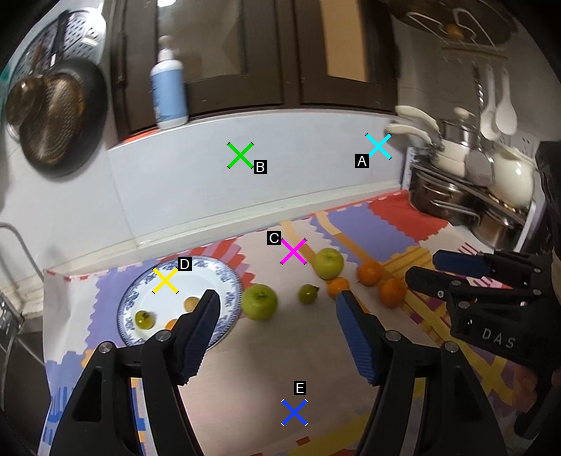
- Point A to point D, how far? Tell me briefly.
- Straight line: 0.576 m.
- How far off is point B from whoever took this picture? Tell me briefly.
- Its depth is about 0.377 m.
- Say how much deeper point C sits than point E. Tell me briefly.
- Point C sits 0.234 m further back.
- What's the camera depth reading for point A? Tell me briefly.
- Maybe 0.482 m.
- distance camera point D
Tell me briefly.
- Its depth is about 0.344 m.
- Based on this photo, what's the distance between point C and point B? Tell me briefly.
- About 0.207 m.
